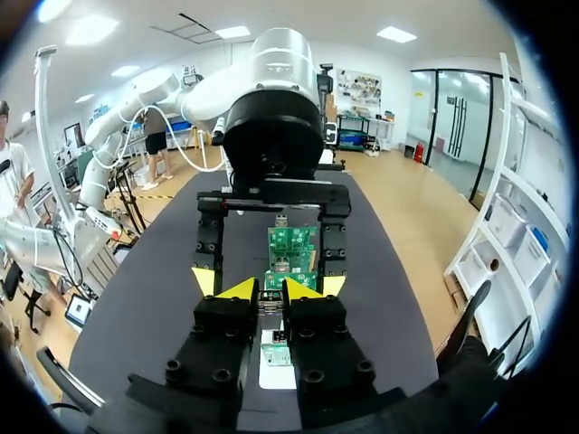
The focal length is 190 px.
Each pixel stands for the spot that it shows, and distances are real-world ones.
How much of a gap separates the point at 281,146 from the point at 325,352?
11.0 centimetres

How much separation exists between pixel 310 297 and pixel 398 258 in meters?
0.388

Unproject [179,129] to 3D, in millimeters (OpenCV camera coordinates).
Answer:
(-2295, -1910, 3755)

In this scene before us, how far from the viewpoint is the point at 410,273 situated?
3.709 feet

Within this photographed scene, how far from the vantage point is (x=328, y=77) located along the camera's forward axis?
1.897m

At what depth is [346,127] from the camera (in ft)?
12.284

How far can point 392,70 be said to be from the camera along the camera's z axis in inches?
112.70

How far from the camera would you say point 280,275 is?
19.3 cm

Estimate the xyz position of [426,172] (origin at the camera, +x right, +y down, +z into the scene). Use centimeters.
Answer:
(289.0, -76.1, 283.1)

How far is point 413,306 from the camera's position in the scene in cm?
26.1

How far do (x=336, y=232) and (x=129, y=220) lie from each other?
236.0cm

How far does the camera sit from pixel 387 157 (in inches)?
132.13

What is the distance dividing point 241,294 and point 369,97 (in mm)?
4660

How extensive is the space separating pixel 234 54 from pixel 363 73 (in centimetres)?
281.8

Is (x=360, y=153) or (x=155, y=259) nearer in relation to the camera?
(x=155, y=259)

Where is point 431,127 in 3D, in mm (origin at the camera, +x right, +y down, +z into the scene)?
(3319, -1810, 2841)

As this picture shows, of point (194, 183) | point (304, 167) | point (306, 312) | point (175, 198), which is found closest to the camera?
point (306, 312)

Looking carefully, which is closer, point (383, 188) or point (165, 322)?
point (165, 322)

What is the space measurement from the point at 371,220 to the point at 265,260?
1.037 feet

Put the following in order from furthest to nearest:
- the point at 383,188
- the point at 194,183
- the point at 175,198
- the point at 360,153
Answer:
the point at 360,153
the point at 383,188
the point at 194,183
the point at 175,198

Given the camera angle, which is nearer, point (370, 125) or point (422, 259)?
point (422, 259)

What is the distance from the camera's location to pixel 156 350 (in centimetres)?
20.4

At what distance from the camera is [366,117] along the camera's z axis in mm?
3575
